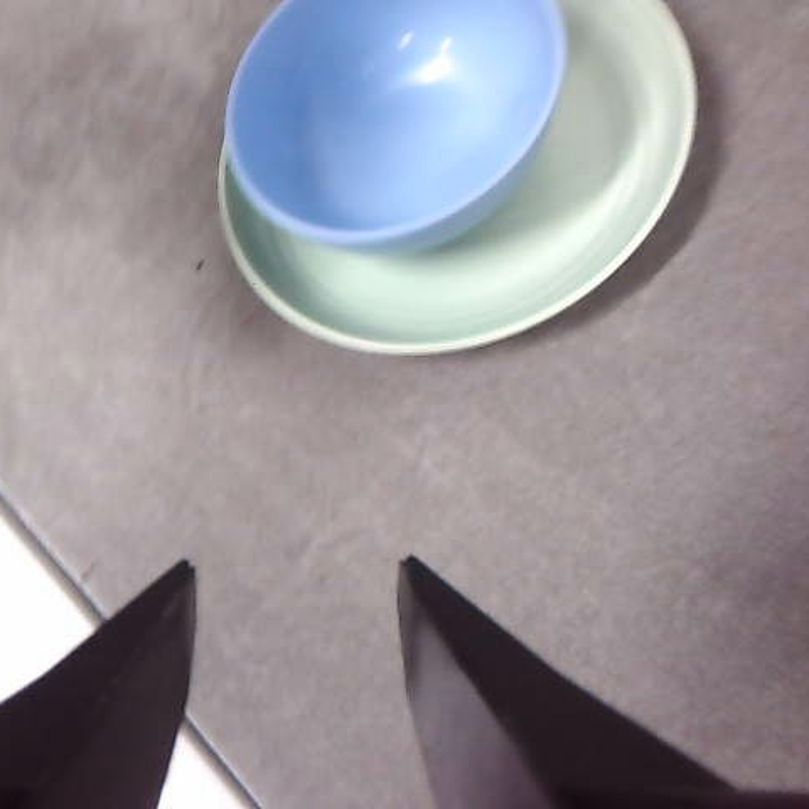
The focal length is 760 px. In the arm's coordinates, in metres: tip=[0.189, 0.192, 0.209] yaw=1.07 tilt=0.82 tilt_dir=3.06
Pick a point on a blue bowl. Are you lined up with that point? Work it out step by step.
Blue bowl: pixel (386, 118)
Where the gripper would land if lowered straight down: (489, 646)
Gap right in the picture ≈ -0.025 m
Gap up in the picture ≈ 0.233 m
Picture right, in the arm's axes = (cos(yaw), sin(yaw)) = (cos(1.07), sin(1.07)) = (0.480, 0.877)
Picture up, in the arm's axes = (-sin(yaw), cos(yaw)) = (-0.877, 0.480)
Move = gap right · picture right + gap up · picture up = -0.025 · (0.480, 0.877) + 0.233 · (-0.877, 0.480) = (-0.216, 0.090) m
Target = tip + move = (0.189, 0.192) + (-0.216, 0.090) = (-0.027, 0.282) m
Distance to move = √((-0.216)² + 0.090²) = 0.234 m
Lined up (within 0.02 m)? 0.234 ≥ 0.02, so no
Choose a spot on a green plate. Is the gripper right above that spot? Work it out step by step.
Green plate: pixel (607, 169)
Where the gripper would land if lowered straight down: (489, 646)
Gap right in the picture ≈ 0.064 m
Gap up in the picture ≈ 0.185 m
Picture right, in the arm's axes = (cos(yaw), sin(yaw)) = (cos(1.07), sin(1.07)) = (0.480, 0.877)
Picture up, in the arm's axes = (-sin(yaw), cos(yaw)) = (-0.877, 0.480)
Move = gap right · picture right + gap up · picture up = 0.064 · (0.480, 0.877) + 0.185 · (-0.877, 0.480) = (-0.132, 0.145) m
Target = tip + move = (0.189, 0.192) + (-0.132, 0.145) = (0.057, 0.337) m
Distance to move = √((-0.132)² + 0.145²) = 0.196 m
Lined up (within 0.02 m)? 0.196 ≥ 0.02, so no
